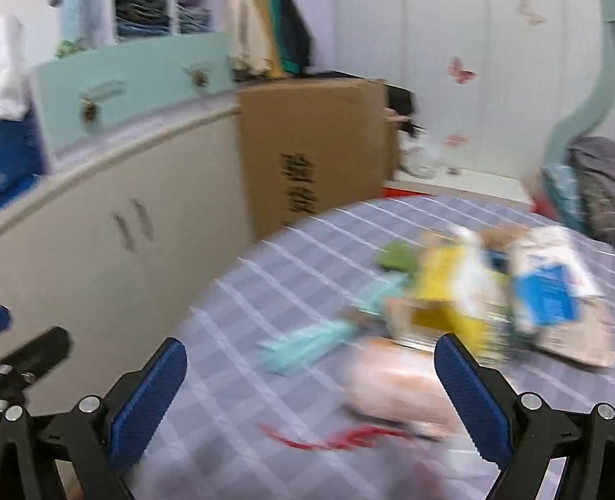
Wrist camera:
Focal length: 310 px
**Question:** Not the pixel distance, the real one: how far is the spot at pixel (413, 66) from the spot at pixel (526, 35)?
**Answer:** Approx. 60.6 cm

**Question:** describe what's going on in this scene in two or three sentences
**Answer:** a blurry indoor view shows a checkered, greyish-purple surface with a pile of mixed items on it, including something yellow, something pinkish and a red strand. a large brown cardboard box stands behind it, next to pale cabinets with light green drawers on the left. two dark gripper fingers with blue pads reach in from the bottom corners.

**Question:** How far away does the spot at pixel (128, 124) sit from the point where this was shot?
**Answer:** Approx. 72.2 cm

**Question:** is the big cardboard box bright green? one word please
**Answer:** no

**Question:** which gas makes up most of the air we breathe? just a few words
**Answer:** nitrogen, about 78 percent

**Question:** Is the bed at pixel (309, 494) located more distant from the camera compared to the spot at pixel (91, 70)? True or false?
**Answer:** False

